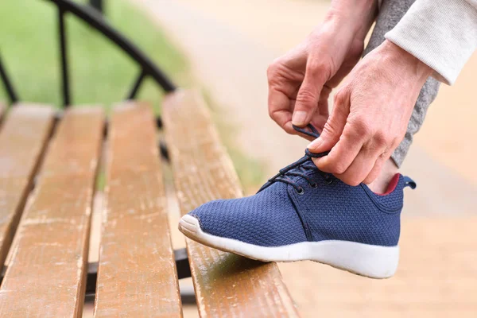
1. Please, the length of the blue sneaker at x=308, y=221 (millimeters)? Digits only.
267
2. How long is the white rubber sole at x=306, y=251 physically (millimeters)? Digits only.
273
